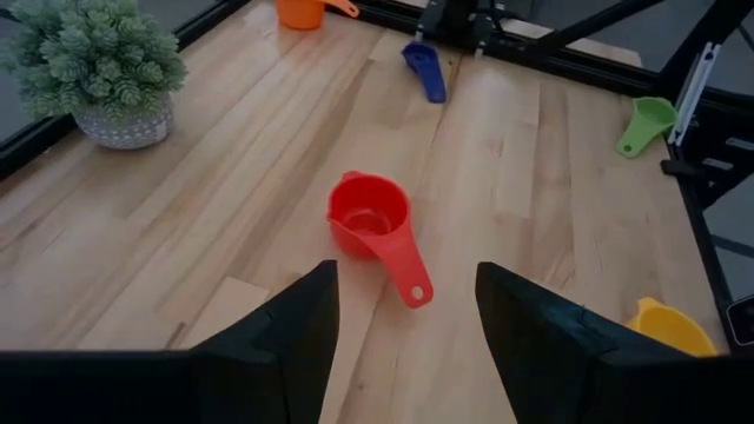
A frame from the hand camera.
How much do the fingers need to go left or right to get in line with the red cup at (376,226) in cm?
1.5 cm left
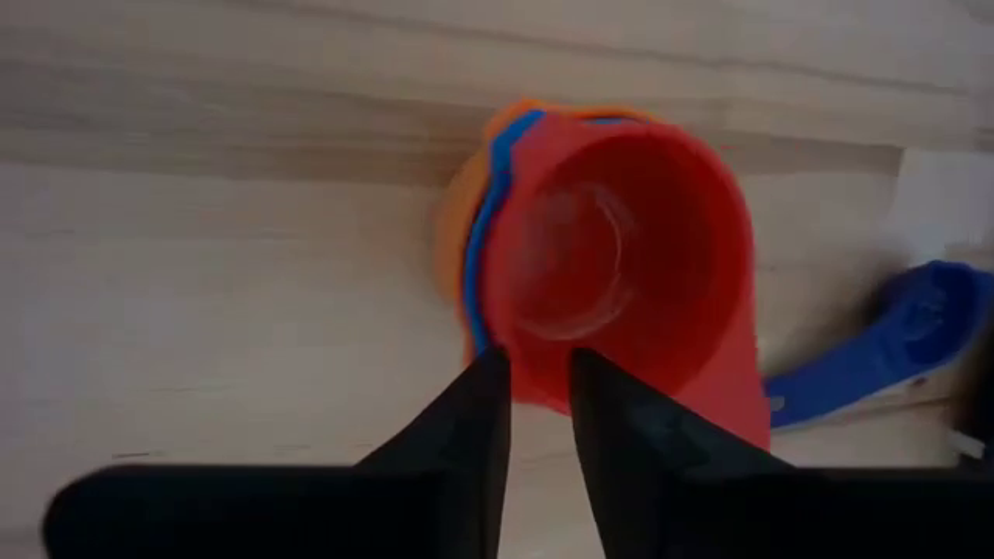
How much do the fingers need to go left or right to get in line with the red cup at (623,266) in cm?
3.4 cm right
